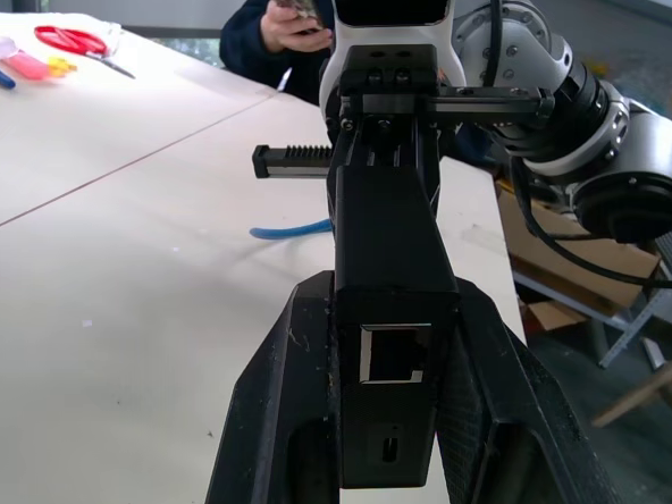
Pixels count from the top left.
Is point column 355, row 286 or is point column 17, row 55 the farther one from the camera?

point column 17, row 55

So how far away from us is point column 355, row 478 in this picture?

8.8 cm

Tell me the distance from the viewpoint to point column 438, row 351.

7.5 cm

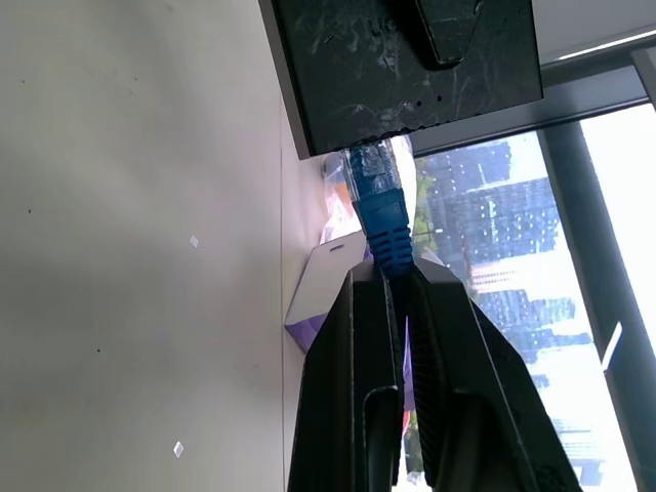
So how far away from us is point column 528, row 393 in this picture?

6.1 cm

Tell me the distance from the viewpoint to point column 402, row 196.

8.0 cm

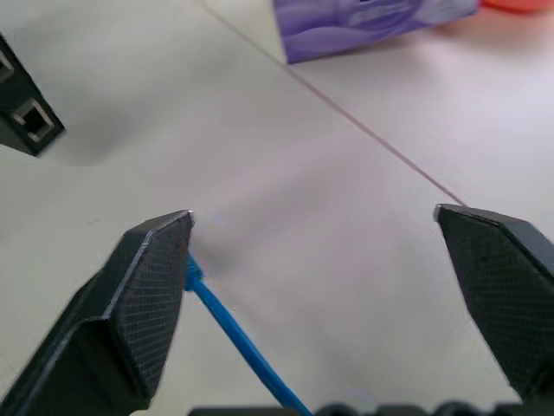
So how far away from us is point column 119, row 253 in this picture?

7.1 cm

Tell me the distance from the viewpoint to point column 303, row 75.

22.4 cm

